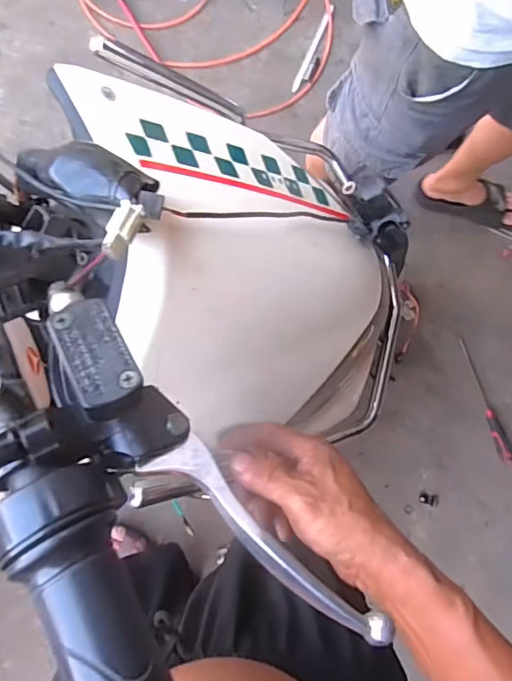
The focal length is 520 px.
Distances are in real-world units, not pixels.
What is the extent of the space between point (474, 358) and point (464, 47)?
0.908 m

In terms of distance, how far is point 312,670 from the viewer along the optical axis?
451 mm

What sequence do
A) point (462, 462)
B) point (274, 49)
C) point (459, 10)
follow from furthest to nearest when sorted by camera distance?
1. point (274, 49)
2. point (462, 462)
3. point (459, 10)

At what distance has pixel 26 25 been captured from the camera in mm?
1351

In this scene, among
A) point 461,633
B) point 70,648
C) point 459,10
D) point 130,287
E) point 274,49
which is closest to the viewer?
point 70,648

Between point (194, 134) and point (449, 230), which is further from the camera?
point (449, 230)

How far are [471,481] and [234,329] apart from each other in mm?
983

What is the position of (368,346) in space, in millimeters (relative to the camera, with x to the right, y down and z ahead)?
(158, 7, 732)

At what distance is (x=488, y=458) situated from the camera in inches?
48.55

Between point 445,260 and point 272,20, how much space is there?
821 mm

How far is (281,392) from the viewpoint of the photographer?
0.511 m

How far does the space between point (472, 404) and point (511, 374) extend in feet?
0.396

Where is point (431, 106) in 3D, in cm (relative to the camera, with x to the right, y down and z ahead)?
(20.7, -27.6, 58.7)

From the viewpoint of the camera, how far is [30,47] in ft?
4.456

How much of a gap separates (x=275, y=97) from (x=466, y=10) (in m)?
0.953

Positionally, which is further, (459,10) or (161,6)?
(161,6)

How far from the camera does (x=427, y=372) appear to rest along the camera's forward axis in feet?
4.186

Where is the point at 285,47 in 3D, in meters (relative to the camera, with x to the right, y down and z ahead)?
(0.081, -0.808, 1.363)

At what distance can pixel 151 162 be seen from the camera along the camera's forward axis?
41.4 cm

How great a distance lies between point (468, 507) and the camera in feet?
4.016

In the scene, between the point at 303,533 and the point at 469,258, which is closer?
the point at 303,533

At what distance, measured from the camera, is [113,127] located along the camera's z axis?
0.408 meters

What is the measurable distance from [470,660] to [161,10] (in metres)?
1.577
